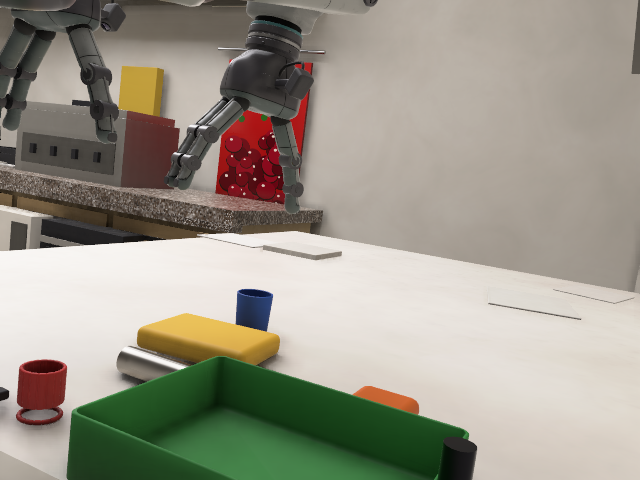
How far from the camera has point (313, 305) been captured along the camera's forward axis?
1010 mm

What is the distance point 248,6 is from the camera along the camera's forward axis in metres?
0.632

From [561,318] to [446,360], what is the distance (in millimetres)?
491

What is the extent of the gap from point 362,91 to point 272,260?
1681 millimetres

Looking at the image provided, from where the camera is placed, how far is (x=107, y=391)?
1.813ft

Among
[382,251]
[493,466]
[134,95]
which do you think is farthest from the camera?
[134,95]

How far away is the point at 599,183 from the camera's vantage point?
244.4cm

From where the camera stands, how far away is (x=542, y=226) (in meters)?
2.550

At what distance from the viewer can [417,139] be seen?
2.777 meters

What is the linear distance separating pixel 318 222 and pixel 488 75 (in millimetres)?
1061

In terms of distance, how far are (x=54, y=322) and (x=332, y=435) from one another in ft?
1.383

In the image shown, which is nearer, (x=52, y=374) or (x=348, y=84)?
(x=52, y=374)

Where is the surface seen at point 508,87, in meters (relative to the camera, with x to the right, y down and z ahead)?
(0.817, -0.661, 2.585)

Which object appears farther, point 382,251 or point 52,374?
point 382,251

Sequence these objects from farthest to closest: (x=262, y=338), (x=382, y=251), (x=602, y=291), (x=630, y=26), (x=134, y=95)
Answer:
(x=134, y=95) → (x=630, y=26) → (x=382, y=251) → (x=602, y=291) → (x=262, y=338)

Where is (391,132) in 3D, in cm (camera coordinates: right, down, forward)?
(33.9, -51.0, 283.2)

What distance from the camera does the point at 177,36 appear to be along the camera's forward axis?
337.2 centimetres

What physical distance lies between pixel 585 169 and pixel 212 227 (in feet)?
5.069

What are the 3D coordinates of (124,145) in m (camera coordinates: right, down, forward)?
(-0.912, -0.441, 2.783)

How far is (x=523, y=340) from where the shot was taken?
953 mm

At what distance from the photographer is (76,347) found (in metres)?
0.659

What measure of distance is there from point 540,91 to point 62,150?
225.8 cm

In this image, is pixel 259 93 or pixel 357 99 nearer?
pixel 259 93
